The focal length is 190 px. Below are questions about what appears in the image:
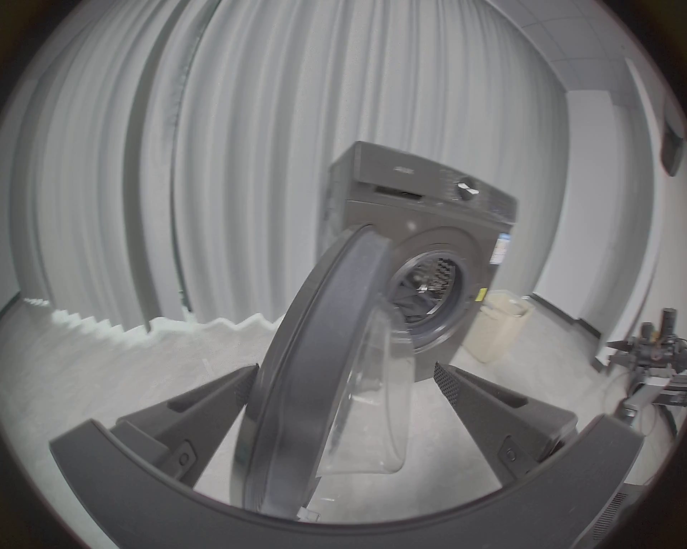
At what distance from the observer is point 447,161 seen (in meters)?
0.850

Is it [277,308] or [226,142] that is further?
[277,308]

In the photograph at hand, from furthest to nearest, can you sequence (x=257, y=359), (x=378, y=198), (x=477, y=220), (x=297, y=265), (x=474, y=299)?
(x=297, y=265), (x=257, y=359), (x=474, y=299), (x=477, y=220), (x=378, y=198)

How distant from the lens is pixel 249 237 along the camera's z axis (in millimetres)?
838

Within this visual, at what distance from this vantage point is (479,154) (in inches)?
33.84

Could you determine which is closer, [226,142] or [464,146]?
[226,142]

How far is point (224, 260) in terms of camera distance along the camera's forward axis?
31.64 inches

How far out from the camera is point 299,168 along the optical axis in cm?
75.8

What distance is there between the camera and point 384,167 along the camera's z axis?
34.7 cm

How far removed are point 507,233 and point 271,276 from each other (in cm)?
102.4

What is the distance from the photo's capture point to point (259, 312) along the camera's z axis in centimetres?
101.4

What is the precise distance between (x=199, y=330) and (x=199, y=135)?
0.993m

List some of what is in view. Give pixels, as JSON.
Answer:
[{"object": "door", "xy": [307, 371]}]

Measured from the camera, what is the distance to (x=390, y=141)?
76.8 centimetres

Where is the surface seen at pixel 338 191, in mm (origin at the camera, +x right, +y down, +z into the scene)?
(-9, -216, 461)

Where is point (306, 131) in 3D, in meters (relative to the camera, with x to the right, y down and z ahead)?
(-0.157, -0.633, 0.690)

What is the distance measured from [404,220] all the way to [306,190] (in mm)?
561

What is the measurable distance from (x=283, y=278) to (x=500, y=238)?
0.983m
